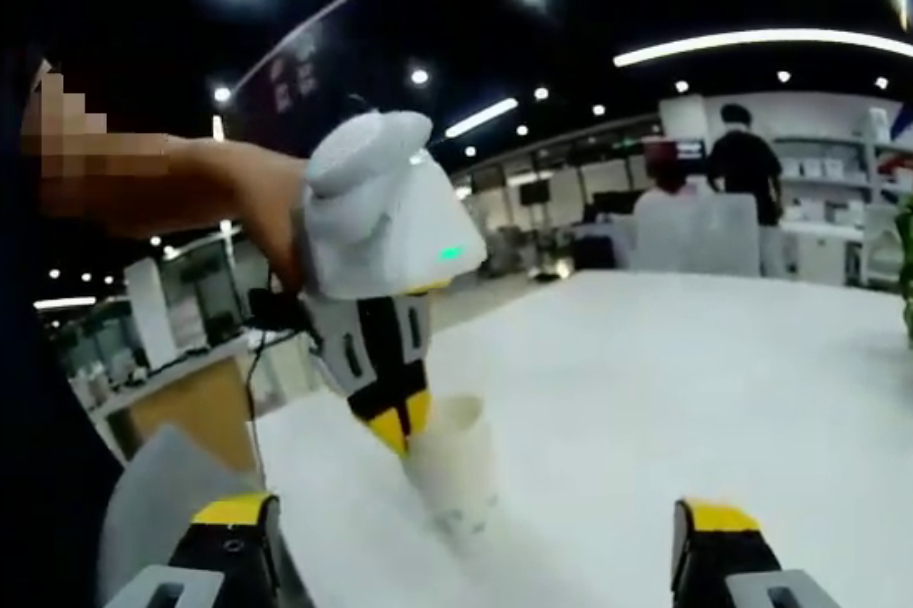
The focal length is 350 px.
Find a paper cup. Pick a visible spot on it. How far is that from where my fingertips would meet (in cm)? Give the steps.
Where the fingertips would meet: at (500, 491), depth ≈ 12.8 cm
Paper cup: at (449, 462), depth ≈ 23.0 cm
Ahead = object depth - fingertip depth = 23.0 - 12.8 = 10.2 cm
Right of the fingertips ≈ -2.6 cm
Down from the fingertips ≈ 2.2 cm
Straight-line distance = sqrt(ahead^2 + right^2 + down^2) = sqrt(10.2^2 + (-2.6)^2 + 2.2^2) = 10.8 cm
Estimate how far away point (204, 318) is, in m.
4.945
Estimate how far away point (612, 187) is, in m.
4.789
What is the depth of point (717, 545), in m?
0.066
